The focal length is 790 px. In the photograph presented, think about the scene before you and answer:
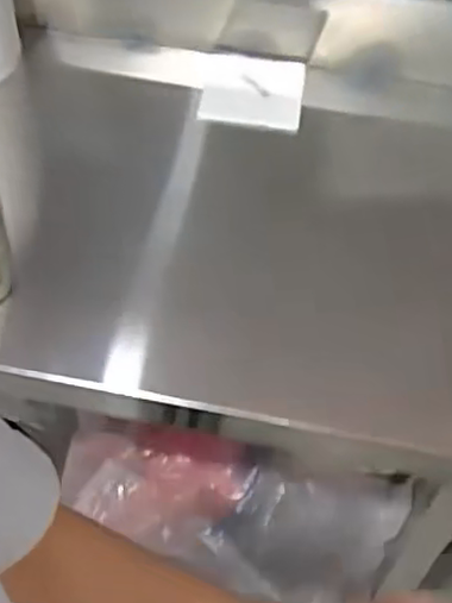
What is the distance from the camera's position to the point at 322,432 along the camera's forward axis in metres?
0.651

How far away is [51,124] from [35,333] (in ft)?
0.803

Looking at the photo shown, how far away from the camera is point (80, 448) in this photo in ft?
3.463

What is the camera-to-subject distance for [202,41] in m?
0.986

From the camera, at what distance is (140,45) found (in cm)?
98.4

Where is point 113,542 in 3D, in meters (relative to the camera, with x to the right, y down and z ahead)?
(-0.069, 0.148, 0.468)

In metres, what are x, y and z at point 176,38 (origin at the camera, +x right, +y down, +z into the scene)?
(-0.061, -0.314, 0.991)

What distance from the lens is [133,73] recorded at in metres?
0.990

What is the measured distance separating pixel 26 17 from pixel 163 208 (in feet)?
1.152

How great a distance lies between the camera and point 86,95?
0.893m

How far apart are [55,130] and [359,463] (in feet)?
1.547

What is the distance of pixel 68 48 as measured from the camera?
0.986 m

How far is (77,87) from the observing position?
2.965ft

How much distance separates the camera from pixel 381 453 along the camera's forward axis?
2.136 ft

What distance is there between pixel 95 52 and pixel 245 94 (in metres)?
0.195

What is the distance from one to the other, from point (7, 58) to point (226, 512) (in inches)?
23.15

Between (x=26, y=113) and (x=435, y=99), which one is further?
(x=435, y=99)

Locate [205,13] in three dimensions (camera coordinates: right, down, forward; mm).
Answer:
(-25, -329, 953)

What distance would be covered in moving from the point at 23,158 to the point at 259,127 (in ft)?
0.843
